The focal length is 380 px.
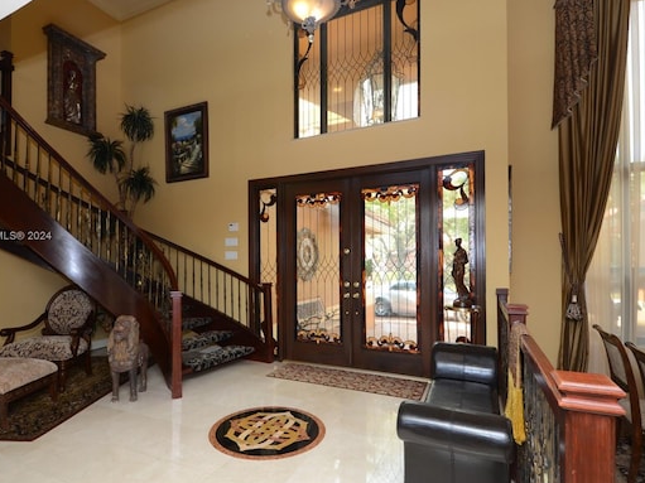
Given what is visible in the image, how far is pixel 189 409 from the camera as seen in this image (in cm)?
353

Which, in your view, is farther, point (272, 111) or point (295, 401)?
point (272, 111)

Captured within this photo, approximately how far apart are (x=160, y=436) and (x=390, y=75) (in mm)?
4683

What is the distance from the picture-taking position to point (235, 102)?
5.61m

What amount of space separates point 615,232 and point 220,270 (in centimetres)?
492

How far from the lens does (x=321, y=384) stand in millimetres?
4320

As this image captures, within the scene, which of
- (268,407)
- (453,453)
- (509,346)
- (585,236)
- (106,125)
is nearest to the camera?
(453,453)

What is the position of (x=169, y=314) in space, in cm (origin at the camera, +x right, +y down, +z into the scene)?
(-205, 97, 488)

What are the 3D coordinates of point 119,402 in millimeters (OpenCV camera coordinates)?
(-2048, 1622, 3648)

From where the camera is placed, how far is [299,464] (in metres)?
2.67

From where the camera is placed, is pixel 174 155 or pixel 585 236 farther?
pixel 174 155

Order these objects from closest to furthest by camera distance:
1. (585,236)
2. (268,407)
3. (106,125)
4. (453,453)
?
(453,453) → (268,407) → (585,236) → (106,125)

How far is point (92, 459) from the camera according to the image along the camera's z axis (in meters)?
2.63

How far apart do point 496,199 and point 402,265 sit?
1270mm

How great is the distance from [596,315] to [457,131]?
8.43ft

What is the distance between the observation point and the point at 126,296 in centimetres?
402

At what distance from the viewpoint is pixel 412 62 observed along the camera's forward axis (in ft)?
15.5

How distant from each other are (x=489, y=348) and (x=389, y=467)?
129 cm

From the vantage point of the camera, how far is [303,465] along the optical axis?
2.66 metres

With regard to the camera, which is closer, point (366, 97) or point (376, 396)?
point (376, 396)

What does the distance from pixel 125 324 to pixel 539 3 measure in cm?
601

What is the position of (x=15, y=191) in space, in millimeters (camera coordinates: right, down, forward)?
(-2921, -481, 3354)

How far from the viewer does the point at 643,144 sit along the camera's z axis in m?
4.30
